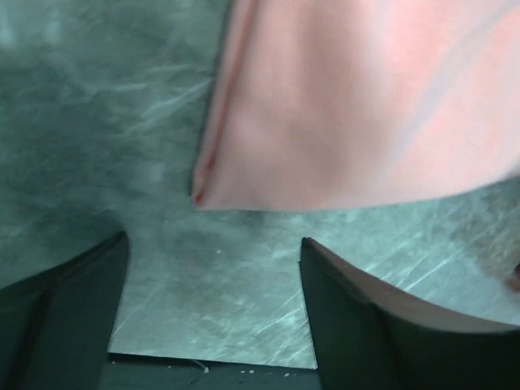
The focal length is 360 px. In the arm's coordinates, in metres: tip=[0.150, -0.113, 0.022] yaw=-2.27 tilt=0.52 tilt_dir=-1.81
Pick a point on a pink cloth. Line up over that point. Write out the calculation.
Pink cloth: at (367, 93)
Where the gripper would land: (196, 218)
Gap right in the image ≈ 0.063 m
Gap up in the image ≈ 0.056 m
Image right, in the arm's axes = (cos(yaw), sin(yaw)) = (cos(-2.27), sin(-2.27)) = (-0.644, -0.765)
Image up, in the arm's axes = (-sin(yaw), cos(yaw)) = (0.765, -0.644)
Move = gap right × image right + gap up × image up = 0.063 × (-0.644, -0.765) + 0.056 × (0.765, -0.644) = (0.002, -0.084) m
Goal = tip + move = (0.150, -0.113) + (0.002, -0.084) = (0.152, -0.197) m
Length of the move = √(0.002² + (-0.084)²) = 0.084 m
Lined up already (within 0.02 m)? 0.084 ≥ 0.02, so no
